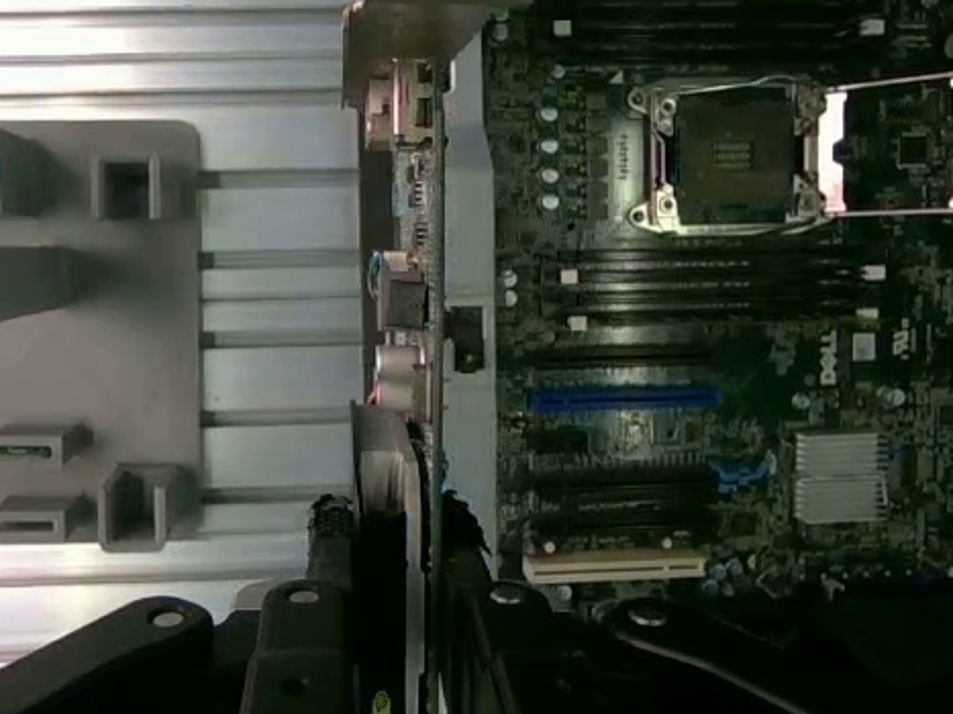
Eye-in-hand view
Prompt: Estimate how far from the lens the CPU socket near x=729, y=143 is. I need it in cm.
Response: approx. 38.5 centimeters

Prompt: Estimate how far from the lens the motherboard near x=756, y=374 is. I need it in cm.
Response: approx. 39.3 centimeters

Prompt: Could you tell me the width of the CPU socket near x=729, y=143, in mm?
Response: approx. 83 millimeters

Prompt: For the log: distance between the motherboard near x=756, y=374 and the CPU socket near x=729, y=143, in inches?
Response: approx. 4.5 inches

